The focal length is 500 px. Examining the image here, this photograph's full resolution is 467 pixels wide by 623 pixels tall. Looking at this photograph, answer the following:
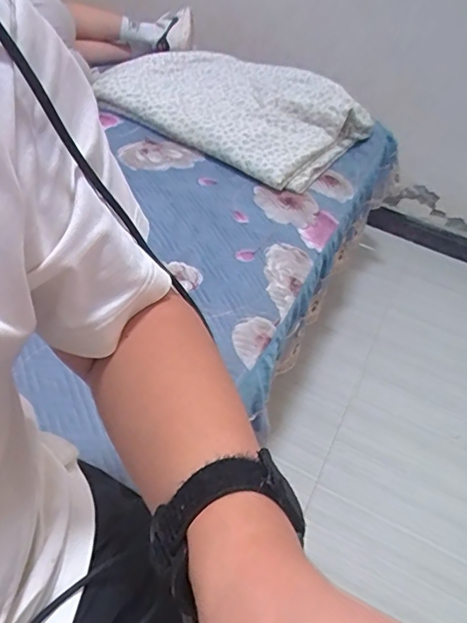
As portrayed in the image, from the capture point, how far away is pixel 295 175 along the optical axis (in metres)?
0.986

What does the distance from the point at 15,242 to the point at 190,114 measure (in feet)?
2.939

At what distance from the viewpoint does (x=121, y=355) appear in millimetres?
300

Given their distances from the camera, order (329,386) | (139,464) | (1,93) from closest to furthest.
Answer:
(1,93)
(139,464)
(329,386)

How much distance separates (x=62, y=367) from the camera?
61.3cm

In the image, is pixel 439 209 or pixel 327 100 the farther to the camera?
pixel 439 209

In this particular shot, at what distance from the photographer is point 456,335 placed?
1.366 metres

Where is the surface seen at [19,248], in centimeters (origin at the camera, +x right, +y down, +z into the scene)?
(-9.9, -2.9, 23.2)

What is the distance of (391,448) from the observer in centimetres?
121.0

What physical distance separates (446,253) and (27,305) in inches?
62.93

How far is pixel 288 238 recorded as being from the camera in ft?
2.944

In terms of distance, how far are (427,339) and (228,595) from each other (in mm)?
1289

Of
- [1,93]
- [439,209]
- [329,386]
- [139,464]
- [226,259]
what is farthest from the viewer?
[439,209]

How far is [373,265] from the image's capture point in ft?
5.104

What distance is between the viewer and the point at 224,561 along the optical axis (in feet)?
0.583

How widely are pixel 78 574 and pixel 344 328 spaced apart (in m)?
1.110

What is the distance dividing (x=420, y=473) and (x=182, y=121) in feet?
3.139

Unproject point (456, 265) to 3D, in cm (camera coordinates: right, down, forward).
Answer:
(70.0, -14.6, 157.3)

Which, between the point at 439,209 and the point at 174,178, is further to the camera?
the point at 439,209

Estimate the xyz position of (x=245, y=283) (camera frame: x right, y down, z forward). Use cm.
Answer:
(1.9, -4.5, 80.2)

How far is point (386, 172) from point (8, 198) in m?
1.297

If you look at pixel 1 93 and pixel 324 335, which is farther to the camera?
pixel 324 335

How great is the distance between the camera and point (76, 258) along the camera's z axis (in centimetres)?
26.3
